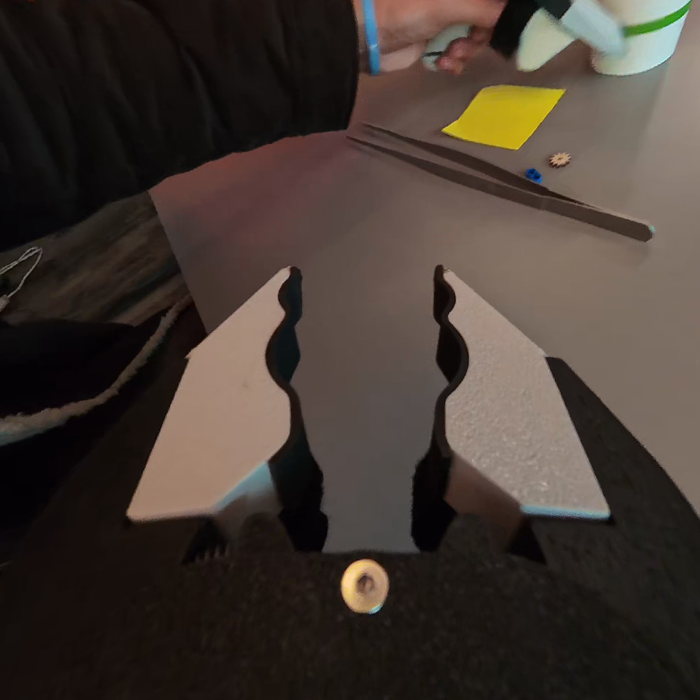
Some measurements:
the spot at (492, 162) z-depth: 31.0cm
the spot at (666, 354) z-depth: 19.8cm
the spot at (403, 314) z-depth: 27.5cm
the spot at (647, 304) z-depth: 21.3cm
the spot at (188, 32) z-depth: 26.1cm
